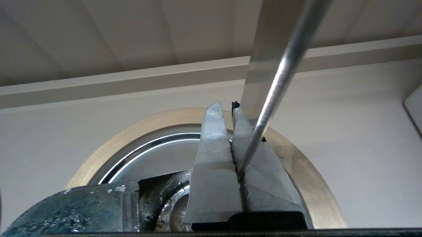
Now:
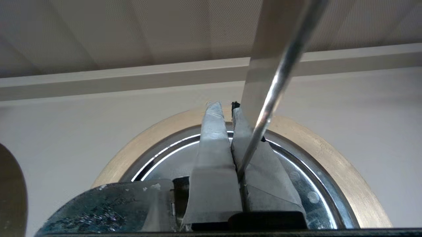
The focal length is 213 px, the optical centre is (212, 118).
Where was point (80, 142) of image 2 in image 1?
[54, 148]
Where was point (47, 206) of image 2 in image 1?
[19, 212]
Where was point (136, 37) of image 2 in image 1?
[103, 46]
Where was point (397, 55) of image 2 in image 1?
[363, 52]
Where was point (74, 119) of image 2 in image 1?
[49, 127]
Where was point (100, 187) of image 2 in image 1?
[65, 191]
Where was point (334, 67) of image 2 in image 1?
[303, 66]
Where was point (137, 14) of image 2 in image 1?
[99, 24]
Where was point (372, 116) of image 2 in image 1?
[338, 114]
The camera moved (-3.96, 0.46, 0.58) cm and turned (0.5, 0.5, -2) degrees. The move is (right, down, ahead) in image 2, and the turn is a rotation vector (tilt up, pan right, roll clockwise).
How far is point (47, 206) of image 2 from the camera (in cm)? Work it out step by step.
Match in image 1: (19, 212)
Lens distortion: small
With the camera's turn undone = (19, 212) rotated by (-0.5, -0.5, 2) degrees = (12, 208)
Shift in x = 12 - 47 = -35 px
Pixels from centre = 12 - 212 = -200 px
Depth = (focal length * move right - pixels from centre * move ahead) / shift = (213 * (-3.96) - (-200) * 0.58) / (-35) = (-843.48 - (-116)) / (-35) = -727.48 / (-35) = 20.8 cm
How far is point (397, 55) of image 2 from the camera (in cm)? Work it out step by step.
Match in image 1: (363, 52)
Lens distortion: small
With the camera's turn undone = (363, 52) rotated by (-0.5, -0.5, 2) degrees = (362, 60)
Shift in x = 362 - 397 = -35 px
Pixels from centre = 362 - 212 = 150 px
Depth = (focal length * move right - pixels from centre * move ahead) / shift = (213 * (-3.96) - 150 * 0.58) / (-35) = (-843.48 - 87) / (-35) = -930.48 / (-35) = 26.6 cm
